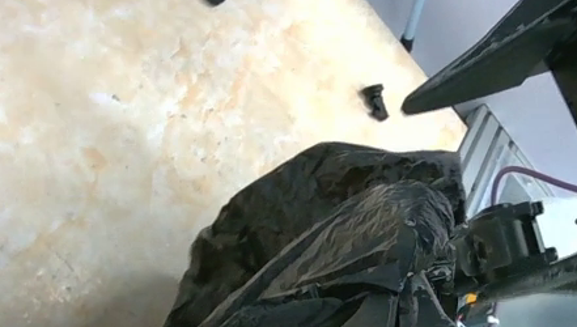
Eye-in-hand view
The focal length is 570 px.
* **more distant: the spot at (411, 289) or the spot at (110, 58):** the spot at (110, 58)
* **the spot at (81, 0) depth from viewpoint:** 51.0 centimetres
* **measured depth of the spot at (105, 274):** 43.1 centimetres
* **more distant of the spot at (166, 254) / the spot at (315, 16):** the spot at (315, 16)
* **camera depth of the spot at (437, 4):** 74.7 centimetres
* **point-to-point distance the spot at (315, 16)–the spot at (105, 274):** 38.5 centimetres
